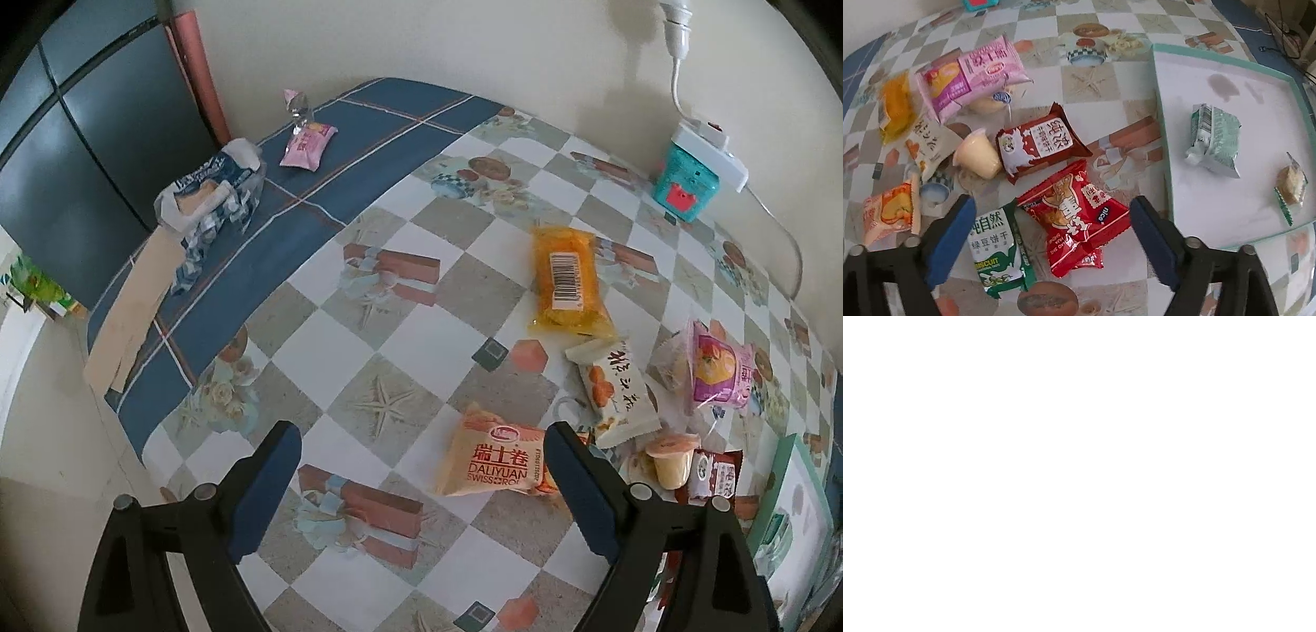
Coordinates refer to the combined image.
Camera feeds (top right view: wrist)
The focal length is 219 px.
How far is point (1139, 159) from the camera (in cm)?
20.1
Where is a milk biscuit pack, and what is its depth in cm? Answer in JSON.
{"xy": [1039, 145], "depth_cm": 19.5}
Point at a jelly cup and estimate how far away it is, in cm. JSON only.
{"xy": [975, 156], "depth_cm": 19.1}
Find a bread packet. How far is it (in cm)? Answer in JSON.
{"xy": [972, 77], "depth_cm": 18.3}
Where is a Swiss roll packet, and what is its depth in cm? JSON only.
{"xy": [890, 212], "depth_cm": 16.8}
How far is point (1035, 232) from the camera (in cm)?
18.3
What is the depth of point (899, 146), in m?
0.249
